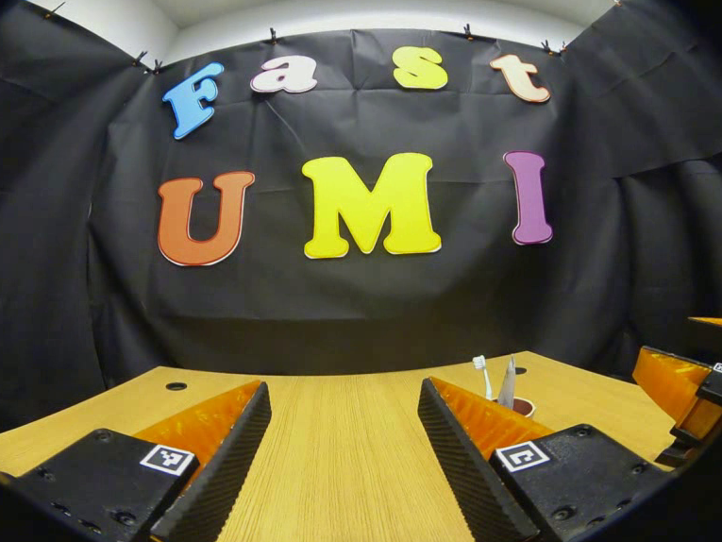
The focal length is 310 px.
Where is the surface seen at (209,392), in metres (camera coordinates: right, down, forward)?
(-0.282, 0.263, 0.475)

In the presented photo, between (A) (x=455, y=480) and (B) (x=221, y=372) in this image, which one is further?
(B) (x=221, y=372)

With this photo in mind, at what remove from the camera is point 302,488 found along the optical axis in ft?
0.758

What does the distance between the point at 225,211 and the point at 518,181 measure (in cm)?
63.2

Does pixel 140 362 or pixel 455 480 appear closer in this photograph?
pixel 455 480

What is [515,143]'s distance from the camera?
1.876 feet

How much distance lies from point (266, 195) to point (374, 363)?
0.444m

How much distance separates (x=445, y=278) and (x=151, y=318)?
0.653m

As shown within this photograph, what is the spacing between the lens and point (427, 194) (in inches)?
22.76

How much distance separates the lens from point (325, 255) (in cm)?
57.2

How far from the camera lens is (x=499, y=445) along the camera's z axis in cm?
7.9

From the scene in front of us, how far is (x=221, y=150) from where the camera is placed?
0.567 metres

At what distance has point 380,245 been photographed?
1.911 feet

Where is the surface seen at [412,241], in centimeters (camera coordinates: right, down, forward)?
(10.2, -6.5, 57.9)

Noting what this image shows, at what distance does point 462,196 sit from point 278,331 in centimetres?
48.9

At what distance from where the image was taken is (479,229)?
1.938ft

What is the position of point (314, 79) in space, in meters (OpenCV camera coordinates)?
(-0.103, -0.508, 0.569)

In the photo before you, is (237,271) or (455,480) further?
(237,271)

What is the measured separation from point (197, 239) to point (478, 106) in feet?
2.375

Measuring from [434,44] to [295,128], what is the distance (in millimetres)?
469

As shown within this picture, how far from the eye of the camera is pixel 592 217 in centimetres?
56.0
